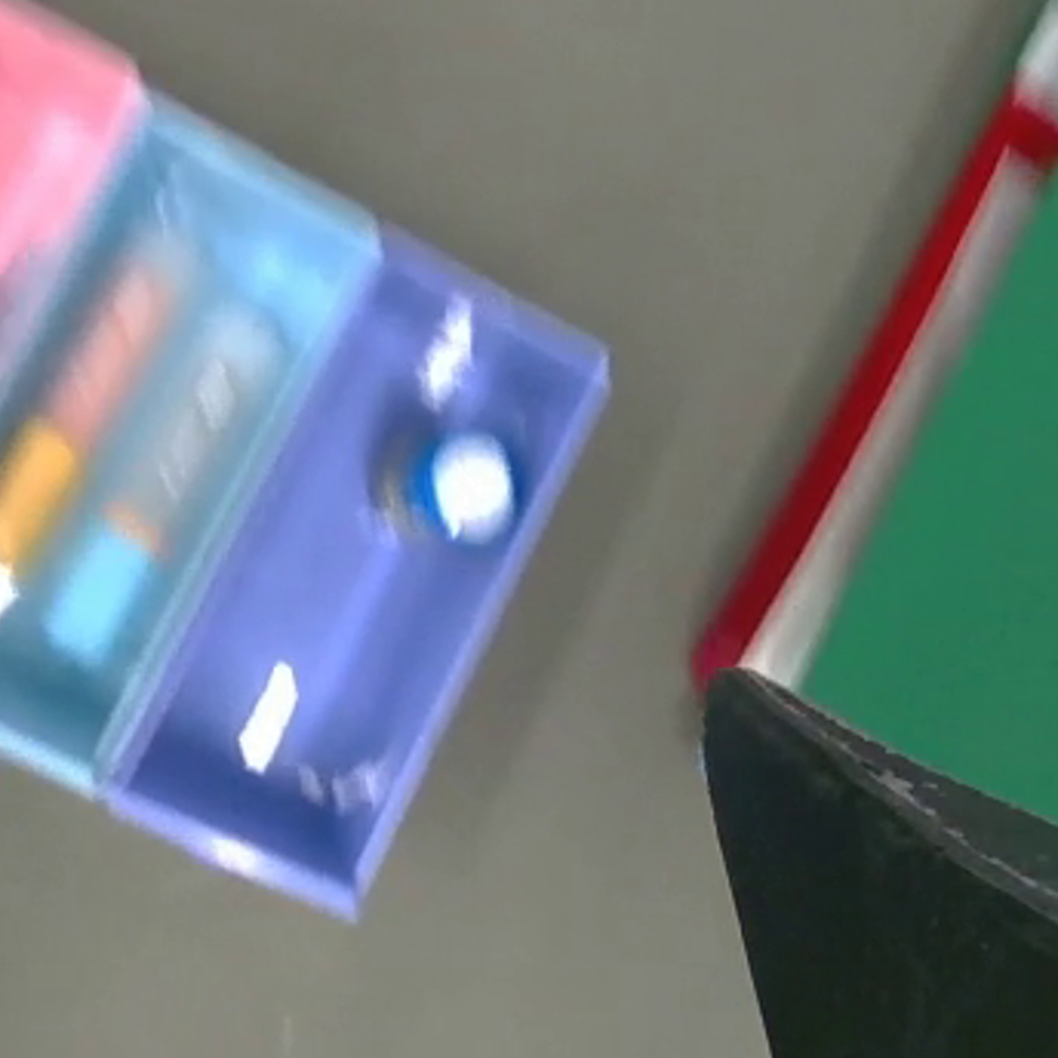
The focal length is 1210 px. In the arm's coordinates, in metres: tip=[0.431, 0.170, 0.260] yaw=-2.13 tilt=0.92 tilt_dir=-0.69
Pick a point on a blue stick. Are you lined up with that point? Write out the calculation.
Blue stick: at (103, 592)
Spot straight below the gripper: (222, 619)
Gap right in the picture ≈ -0.037 m
Gap up in the picture ≈ 0.009 m
Picture right, in the arm's axes = (cos(yaw), sin(yaw)) = (cos(-2.13), sin(-2.13)) = (-0.531, -0.848)
Picture up, in the arm's axes = (-sin(yaw), cos(yaw)) = (0.848, -0.531)
Move = gap right * picture right + gap up * picture up = -0.037 * (-0.531, -0.848) + 0.009 * (0.848, -0.531) = (0.027, 0.027) m
New position = tip + move = (0.431, 0.170) + (0.027, 0.027) = (0.458, 0.197) m
Distance to move = sqrt(0.027^2 + 0.027^2) = 0.038 m
Lined up (within 0.02 m)? 0.038 >= 0.02, so no
